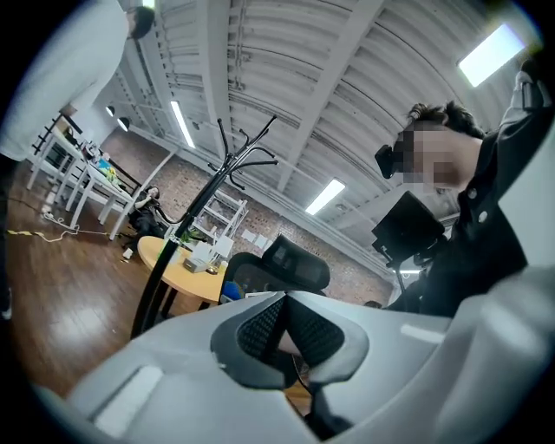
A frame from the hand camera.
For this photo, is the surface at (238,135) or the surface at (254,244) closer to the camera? the surface at (238,135)
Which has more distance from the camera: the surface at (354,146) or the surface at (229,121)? the surface at (229,121)
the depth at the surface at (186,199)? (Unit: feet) 10 feet
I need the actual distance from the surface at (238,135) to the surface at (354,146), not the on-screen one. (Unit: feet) 7 feet
